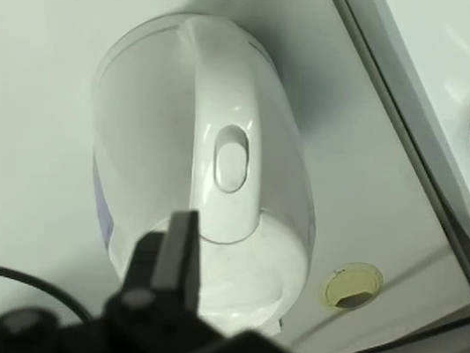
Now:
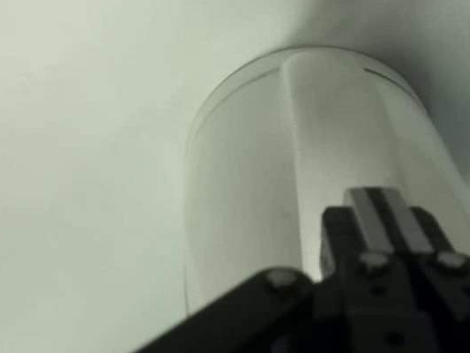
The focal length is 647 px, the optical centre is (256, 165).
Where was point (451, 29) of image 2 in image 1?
[303, 17]
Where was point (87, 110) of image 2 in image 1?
[16, 38]
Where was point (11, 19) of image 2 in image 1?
out of view
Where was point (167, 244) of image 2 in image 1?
[66, 156]
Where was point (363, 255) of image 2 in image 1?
on the gripper
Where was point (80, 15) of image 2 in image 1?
out of view
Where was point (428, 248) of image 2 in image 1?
on the gripper
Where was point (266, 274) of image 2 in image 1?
on the gripper
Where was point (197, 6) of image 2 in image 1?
out of view
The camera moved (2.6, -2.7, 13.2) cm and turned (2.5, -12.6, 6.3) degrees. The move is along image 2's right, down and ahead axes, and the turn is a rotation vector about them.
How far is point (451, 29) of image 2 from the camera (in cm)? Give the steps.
Same point in image 1: (303, 17)
Lens distortion: small
With the camera's turn undone = (303, 17) rotated by (-2.5, 12.6, -6.3) degrees = (434, 29)
Disparity in x = 434 − 451 = -17 px
Pixels from centre = 434 − 256 = 178 px
Depth = (focal length × move right − pixels from centre × move ahead) ÷ disparity = (647 × 2.6 − 178 × 13.2) ÷ (-17) = (1682.2 − 2349.6) ÷ (-17) = -667.4 ÷ (-17) = 39.3 cm
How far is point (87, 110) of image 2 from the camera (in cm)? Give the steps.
Same point in image 1: (16, 38)
Lens distortion: small
With the camera's turn undone = (16, 38) rotated by (-2.5, 12.6, -6.3) degrees = (159, 91)
Disparity in x = 159 − 87 = 72 px
Pixels from centre = 159 − 256 = -97 px
Depth = (focal length × move right − pixels from centre × move ahead) ÷ disparity = (647 × 2.6 − (-97) × 13.2) ÷ 72 = (1682.2 − (-1280.4)) ÷ 72 = 2962.6 ÷ 72 = 41.1 cm
